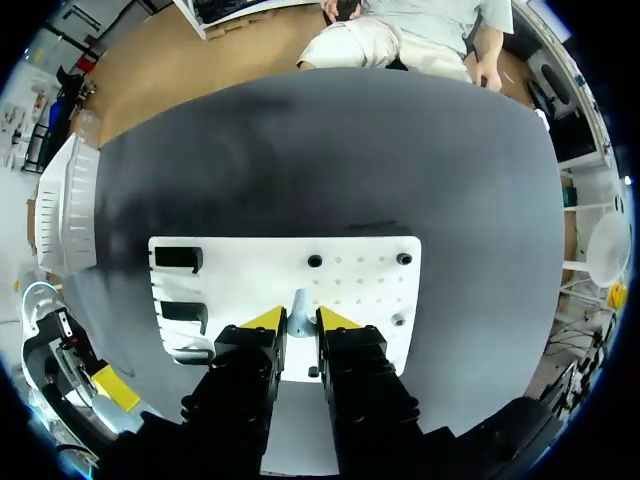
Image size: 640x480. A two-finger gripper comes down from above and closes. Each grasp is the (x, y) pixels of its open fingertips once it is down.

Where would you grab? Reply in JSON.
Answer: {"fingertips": [[183, 234], [184, 276]]}

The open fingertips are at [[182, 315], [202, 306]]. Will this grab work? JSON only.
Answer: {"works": false, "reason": "too_narrow"}

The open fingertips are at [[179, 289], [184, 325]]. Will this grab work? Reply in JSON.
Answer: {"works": true}

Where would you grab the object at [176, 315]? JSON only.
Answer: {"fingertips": [[188, 292], [193, 326]]}

